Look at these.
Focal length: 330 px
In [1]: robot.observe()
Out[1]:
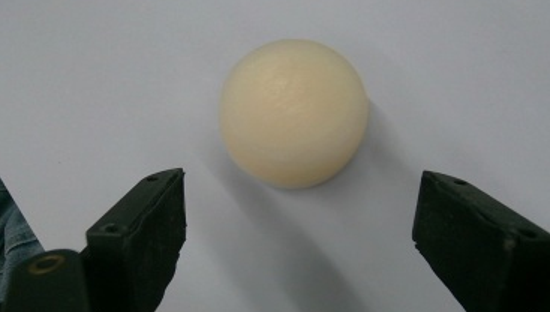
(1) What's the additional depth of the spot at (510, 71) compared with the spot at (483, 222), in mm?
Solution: 103 mm
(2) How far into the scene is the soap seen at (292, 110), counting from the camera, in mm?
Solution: 134 mm
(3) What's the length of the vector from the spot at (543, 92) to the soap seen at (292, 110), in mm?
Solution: 136 mm
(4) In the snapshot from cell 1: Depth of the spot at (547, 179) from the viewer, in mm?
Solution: 154 mm
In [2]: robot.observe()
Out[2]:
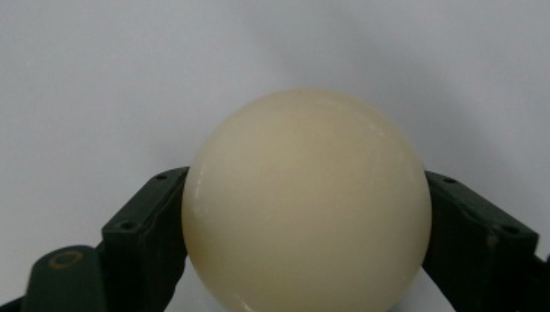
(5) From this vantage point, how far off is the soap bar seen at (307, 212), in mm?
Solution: 75 mm
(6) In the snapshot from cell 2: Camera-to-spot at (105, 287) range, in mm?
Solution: 65 mm
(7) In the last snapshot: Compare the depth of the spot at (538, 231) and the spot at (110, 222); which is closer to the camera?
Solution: the spot at (110, 222)
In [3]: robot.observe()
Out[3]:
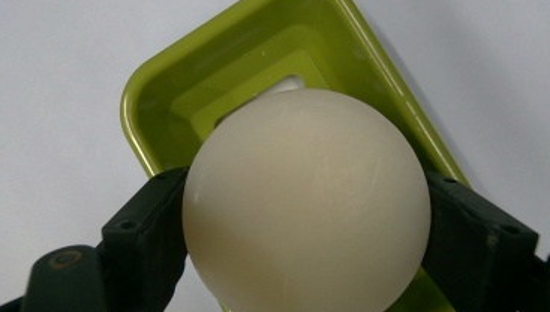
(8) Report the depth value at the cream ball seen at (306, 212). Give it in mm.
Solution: 75 mm
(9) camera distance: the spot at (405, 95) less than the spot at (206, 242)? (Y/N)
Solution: N
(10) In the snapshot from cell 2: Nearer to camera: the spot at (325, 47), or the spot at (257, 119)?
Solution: the spot at (257, 119)
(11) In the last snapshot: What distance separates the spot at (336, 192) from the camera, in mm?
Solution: 74 mm
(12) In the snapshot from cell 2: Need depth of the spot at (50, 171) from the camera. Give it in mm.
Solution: 123 mm
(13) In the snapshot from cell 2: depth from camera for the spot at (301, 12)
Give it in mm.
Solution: 127 mm
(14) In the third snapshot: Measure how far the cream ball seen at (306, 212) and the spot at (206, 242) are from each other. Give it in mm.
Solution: 25 mm
